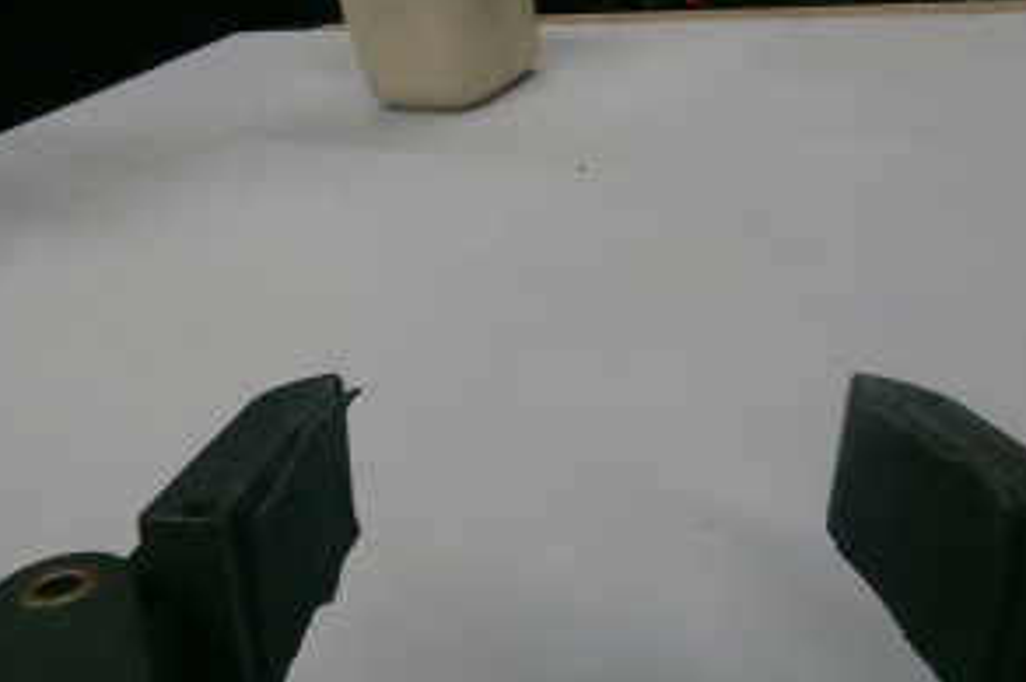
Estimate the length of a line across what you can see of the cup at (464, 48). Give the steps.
Physical span ≈ 9.6 cm
Edge pixels: (355, 48), (537, 48)
Span in pixels = 537 − 355 = 182 px
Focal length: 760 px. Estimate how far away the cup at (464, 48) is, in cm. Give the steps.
Distance from the camera = focal length × physical span / span in pixels = 760 × 9.6 / 182 = 40.1 cm
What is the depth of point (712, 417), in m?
0.18
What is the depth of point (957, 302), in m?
0.20
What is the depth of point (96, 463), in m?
0.21
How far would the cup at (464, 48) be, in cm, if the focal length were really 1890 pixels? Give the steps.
Distance from the camera = focal length × physical span / span in pixels = 1890 × 9.6 / 182 = 99.7 cm
